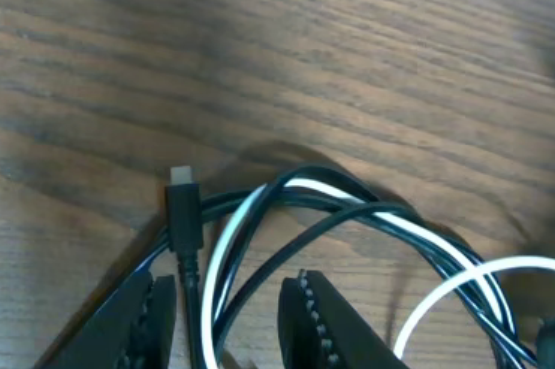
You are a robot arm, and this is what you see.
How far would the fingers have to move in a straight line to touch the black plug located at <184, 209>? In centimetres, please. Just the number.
7.2
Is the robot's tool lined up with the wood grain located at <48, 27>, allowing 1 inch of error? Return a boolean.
False
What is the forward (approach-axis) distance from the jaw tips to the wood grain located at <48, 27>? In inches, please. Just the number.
3.9
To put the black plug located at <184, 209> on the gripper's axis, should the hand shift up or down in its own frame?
down
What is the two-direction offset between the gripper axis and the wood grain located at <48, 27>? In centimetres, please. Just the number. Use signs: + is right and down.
-6.4, -2.8
